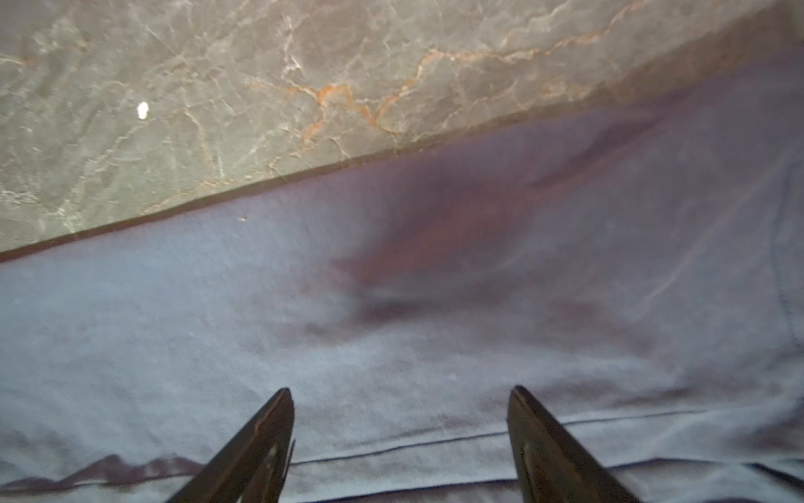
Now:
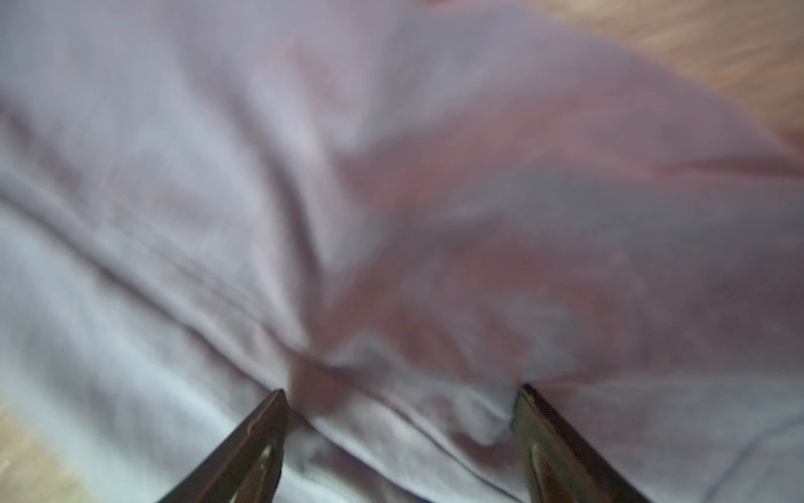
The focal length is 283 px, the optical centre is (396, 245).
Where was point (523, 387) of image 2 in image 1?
moved
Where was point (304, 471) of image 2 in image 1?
out of view
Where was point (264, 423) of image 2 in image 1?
on the gripper
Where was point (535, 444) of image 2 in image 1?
on the gripper
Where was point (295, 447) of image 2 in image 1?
out of view
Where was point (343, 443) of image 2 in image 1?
out of view
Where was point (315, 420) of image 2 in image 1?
out of view
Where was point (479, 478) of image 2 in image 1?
out of view
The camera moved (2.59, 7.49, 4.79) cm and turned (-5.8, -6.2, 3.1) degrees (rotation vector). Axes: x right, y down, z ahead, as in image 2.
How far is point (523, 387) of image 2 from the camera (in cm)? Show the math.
Match in image 1: it moved, so can't triangulate
Depth ≈ 9.0 cm
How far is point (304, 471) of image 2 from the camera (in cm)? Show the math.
Match in image 1: out of view, so can't triangulate
Depth ≈ 9.9 cm
